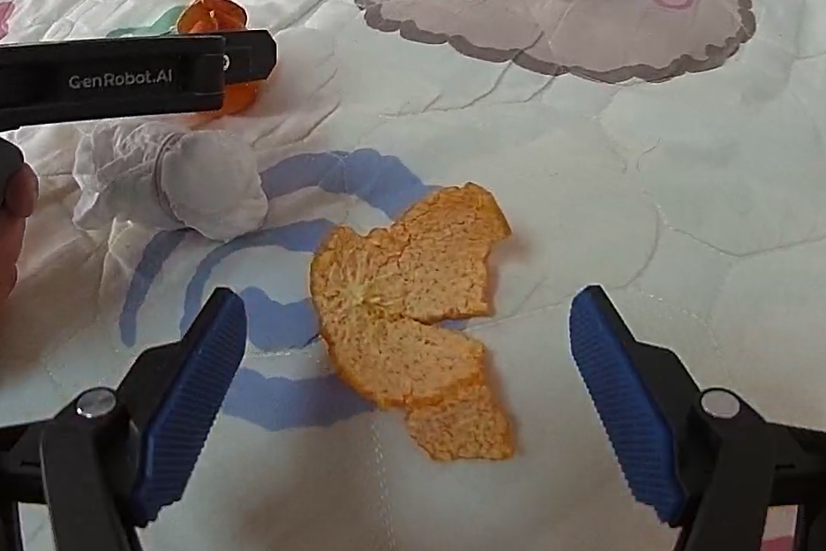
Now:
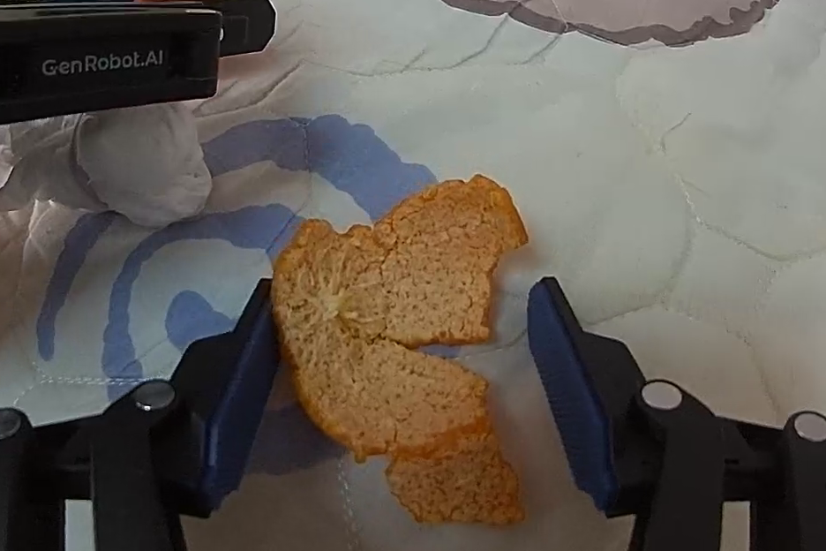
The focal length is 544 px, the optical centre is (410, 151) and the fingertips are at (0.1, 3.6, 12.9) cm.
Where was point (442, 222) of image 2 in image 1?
[444, 221]
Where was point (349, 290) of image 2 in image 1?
[373, 280]
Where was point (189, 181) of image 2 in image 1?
[250, 203]
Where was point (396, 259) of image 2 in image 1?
[410, 253]
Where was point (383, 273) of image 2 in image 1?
[400, 265]
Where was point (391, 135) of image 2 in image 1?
[413, 163]
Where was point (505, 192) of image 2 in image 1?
[490, 195]
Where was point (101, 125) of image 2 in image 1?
[180, 158]
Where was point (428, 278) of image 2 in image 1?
[437, 266]
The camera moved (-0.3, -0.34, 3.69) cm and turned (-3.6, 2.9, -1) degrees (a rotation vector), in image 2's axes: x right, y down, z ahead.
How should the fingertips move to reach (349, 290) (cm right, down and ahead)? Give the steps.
In image 1: (373, 280)
Lens distortion: small
Corrected for the turn = (373, 280) rotated by (3.6, -2.9, 1) degrees = (344, 244)
Shift in y = 244 - 290 = -46 px
Pixels from centre = 244 - 151 = 93 px
Depth = (focal length × move down - pixels from centre × move ahead) / shift = (544 × (-0.34) - 93 × 3.69) / (-46) = (-184.96 - 343.17) / (-46) = -528.13 / (-46) = 11.5 cm
Right of the camera = (x - centre x) × depth / focal length = (349 - 410) × 11.5 / 544 = -1.3 cm
Down from the camera = (y - centre y) × depth / focal length = (290 - 151) × 11.5 / 544 = 2.9 cm
From the fingertips = (right, down, depth) - fingertips = (-1.3, 2.9, 11.5) - (0.1, 3.6, 12.9) = (-1.4, -0.7, -1.4) cm
Between the fingers? yes
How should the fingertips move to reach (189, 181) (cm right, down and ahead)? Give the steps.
In image 1: (250, 203)
Lens distortion: too large to triangulate
Depth ≈ 14.1 cm
Right of the camera ≈ -6.1 cm
Down from the camera ≈ 0.8 cm
From the fingertips = (right, down, depth) - fingertips = (-6.1, 0.8, 14.1) - (0.1, 3.6, 12.9) = (-6.2, -2.8, 1.2) cm
Between the fingers? no
